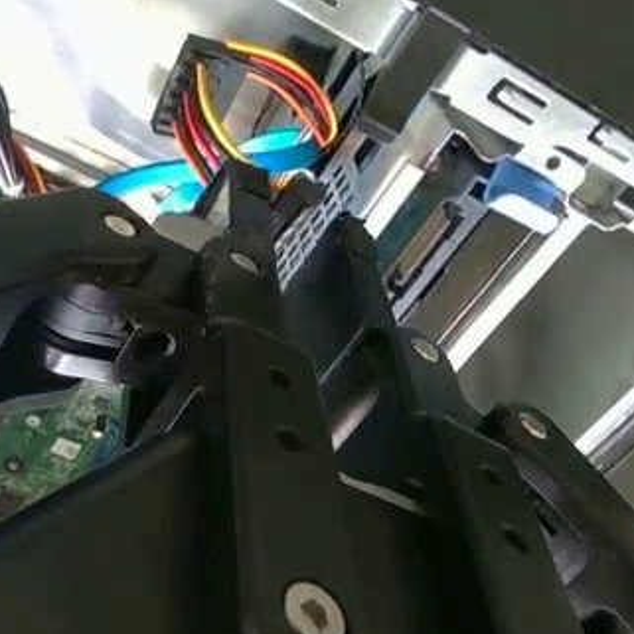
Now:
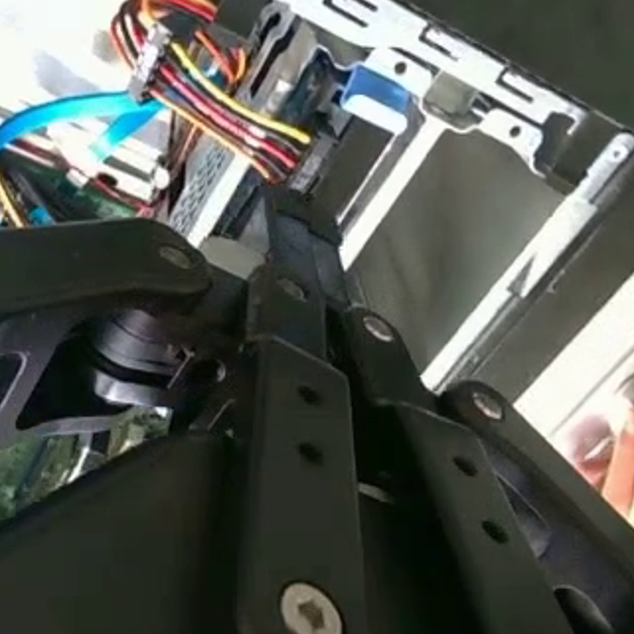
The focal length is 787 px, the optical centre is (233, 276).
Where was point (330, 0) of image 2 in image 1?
[495, 95]
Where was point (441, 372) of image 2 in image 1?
hidden
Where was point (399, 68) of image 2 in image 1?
[552, 163]
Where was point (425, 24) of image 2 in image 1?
[597, 123]
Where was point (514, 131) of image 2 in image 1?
out of view
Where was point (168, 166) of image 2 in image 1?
hidden
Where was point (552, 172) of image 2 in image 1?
out of view
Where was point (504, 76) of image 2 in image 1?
out of view
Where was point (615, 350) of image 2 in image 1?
out of view
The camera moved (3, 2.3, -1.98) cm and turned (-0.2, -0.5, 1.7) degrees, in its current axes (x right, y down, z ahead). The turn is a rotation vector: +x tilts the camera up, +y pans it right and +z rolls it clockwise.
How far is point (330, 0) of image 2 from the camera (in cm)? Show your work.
Match in image 1: (495, 95)
Lens distortion: small
Without the rotation = (495, 95) rotated by (0.2, 0.5, -1.7) degrees = (497, 84)
Parallax in x = 497 − 330 = 167 px
Pixels from centre = 497 − 233 = 264 px
Depth = (focal length × move right − pixels from centre × move ahead) ÷ parallax = (787 × 3 − 264 × (-1.98)) ÷ 167 = (2361 − (-522.72)) ÷ 167 = 2883.72 ÷ 167 = 17.3 cm
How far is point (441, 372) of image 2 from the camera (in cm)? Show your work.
Match in image 1: hidden, so can't triangulate
Estimated depth ≈ 23.1 cm
